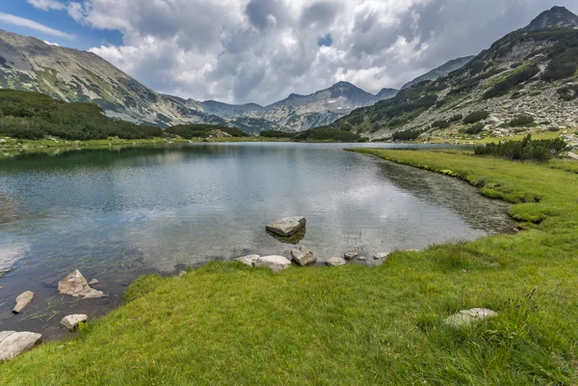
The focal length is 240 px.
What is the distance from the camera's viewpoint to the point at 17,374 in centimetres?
884

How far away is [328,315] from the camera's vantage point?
10758mm

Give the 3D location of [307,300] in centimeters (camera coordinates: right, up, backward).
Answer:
(98, -559, -1236)

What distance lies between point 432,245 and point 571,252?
9.00m

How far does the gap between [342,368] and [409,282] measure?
807 centimetres

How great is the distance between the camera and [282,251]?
22766mm

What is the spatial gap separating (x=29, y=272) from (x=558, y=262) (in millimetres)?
37846

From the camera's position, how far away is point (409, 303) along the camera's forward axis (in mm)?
10836

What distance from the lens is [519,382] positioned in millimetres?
5484

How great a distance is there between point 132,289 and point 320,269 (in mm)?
13101

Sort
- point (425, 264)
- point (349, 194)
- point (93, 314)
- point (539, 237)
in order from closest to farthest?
1. point (93, 314)
2. point (425, 264)
3. point (539, 237)
4. point (349, 194)

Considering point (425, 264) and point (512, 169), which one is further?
point (512, 169)

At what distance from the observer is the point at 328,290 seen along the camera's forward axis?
1337 cm

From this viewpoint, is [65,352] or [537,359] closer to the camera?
[537,359]

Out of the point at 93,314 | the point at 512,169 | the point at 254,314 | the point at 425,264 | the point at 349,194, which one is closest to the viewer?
the point at 254,314

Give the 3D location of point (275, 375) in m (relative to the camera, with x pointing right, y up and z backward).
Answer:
(-0.41, -5.70, -7.42)

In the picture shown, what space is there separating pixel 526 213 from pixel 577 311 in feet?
89.6

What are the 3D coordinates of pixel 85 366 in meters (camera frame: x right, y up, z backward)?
(-7.64, -6.48, -8.90)

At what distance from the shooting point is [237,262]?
19.3m

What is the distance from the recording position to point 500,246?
1958cm

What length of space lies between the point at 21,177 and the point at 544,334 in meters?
85.3

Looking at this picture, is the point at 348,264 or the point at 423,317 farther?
the point at 348,264

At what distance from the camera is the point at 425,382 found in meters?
5.93
